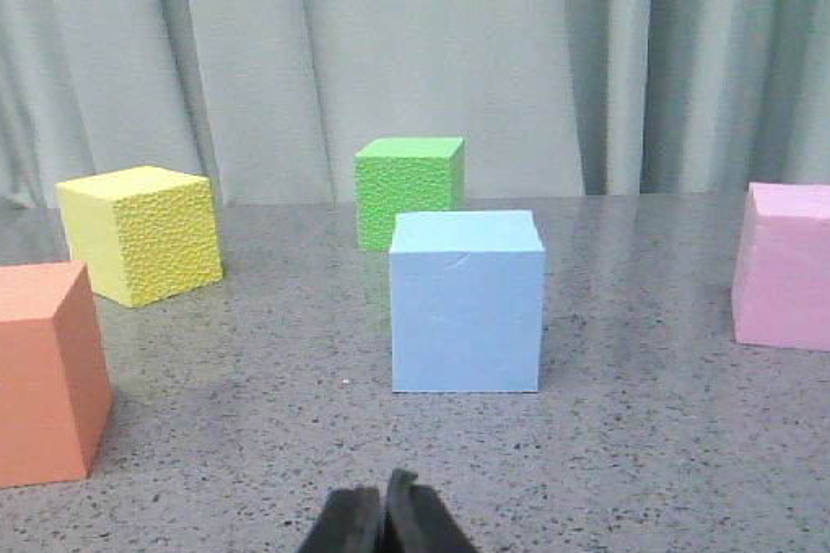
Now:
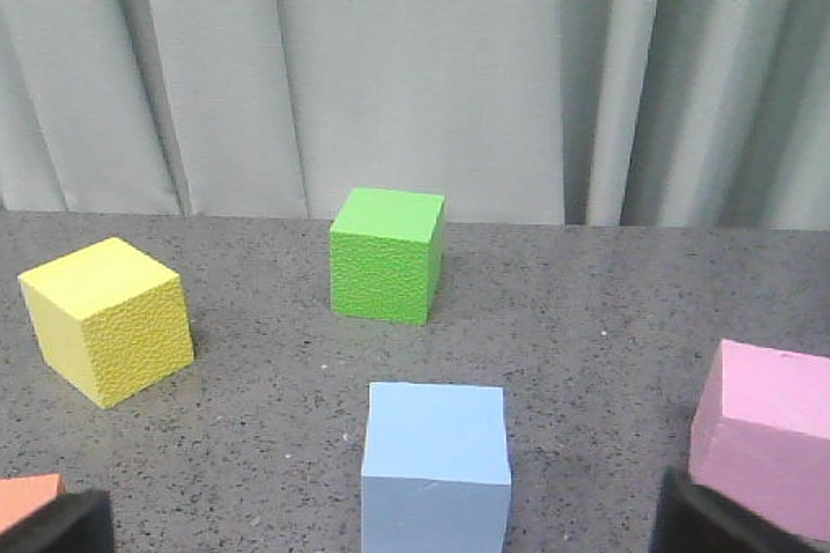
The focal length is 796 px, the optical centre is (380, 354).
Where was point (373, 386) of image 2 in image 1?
[400, 215]
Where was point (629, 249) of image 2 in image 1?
[651, 206]
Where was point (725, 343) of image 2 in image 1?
[755, 187]
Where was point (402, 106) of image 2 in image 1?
[421, 85]
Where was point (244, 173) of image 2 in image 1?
[273, 156]
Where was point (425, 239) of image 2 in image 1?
[447, 156]
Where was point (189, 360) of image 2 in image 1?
[217, 276]
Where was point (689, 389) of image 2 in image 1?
[725, 276]
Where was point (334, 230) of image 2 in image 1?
[358, 155]
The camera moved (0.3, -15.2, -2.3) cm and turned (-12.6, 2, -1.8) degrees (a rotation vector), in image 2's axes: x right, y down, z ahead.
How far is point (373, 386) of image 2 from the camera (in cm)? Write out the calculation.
Same point in image 1: (400, 215)
Lens distortion: small
Without the rotation = (400, 215) rotated by (12.6, -2, 1.8) degrees = (380, 25)
Disparity in y = 25 - 386 = -361 px
Pixels from centre = 25 - 354 = -329 px
Depth = (focal length · move down - pixels from centre · move ahead) / disparity = (796 · (-15.2) - (-329) · (-2.3)) / (-361) = (-12099.2 - 756.7) / (-361) = -12855.9 / (-361) = 35.6 cm
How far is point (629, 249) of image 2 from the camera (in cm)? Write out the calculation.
Same point in image 1: (651, 206)
Lens distortion: small
Without the rotation = (651, 206) rotated by (12.6, -2, 1.8) degrees = (645, 26)
Disparity in y = 26 - 249 = -223 px
Pixels from centre = 26 - 354 = -328 px
Depth = (focal length · move down - pixels from centre · move ahead) / disparity = (796 · (-15.2) - (-328) · (-2.3)) / (-223) = (-12099.2 - 754.4) / (-223) = -12853.6 / (-223) = 57.6 cm
